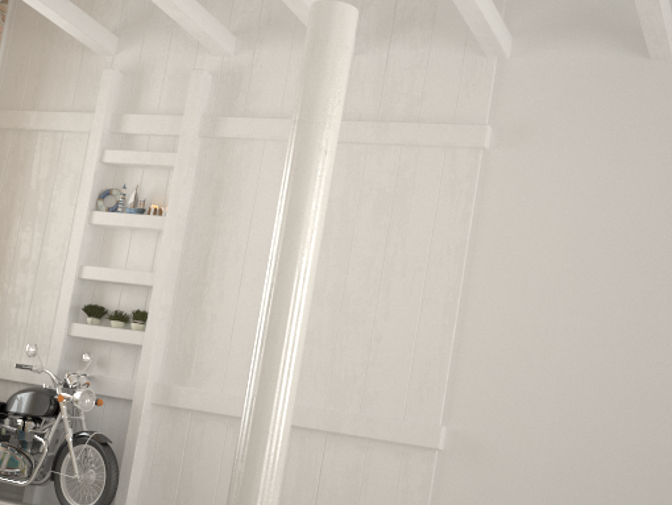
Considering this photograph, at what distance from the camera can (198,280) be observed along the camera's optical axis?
9.49 m

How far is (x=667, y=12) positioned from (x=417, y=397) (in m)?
3.10

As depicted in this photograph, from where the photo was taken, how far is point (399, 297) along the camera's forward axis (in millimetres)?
8872

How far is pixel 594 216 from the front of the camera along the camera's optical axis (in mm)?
8542

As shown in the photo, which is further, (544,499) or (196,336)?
(196,336)

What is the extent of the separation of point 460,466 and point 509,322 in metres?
1.09

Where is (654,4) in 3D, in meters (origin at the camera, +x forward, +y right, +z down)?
(7.75, 1.98, -1.55)

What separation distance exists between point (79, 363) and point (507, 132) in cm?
393

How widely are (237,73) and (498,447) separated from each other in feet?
12.3

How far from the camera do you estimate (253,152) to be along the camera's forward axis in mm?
9567

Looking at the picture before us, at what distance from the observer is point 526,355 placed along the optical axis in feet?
27.8

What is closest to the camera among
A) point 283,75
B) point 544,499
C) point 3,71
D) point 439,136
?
point 544,499

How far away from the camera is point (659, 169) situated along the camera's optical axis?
847 centimetres

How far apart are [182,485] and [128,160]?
2.76m

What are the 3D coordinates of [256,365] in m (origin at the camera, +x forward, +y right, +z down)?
(5.48, -0.37, 0.53)

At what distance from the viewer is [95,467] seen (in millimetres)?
8982

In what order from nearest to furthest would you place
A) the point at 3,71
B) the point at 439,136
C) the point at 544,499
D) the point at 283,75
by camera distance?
1. the point at 544,499
2. the point at 439,136
3. the point at 283,75
4. the point at 3,71

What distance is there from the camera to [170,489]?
9.16 metres

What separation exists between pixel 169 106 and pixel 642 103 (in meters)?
3.79

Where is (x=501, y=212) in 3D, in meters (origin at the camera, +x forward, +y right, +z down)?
(8.78, 1.19, -0.28)

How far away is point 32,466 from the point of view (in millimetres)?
9140

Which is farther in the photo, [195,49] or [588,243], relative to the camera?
[195,49]
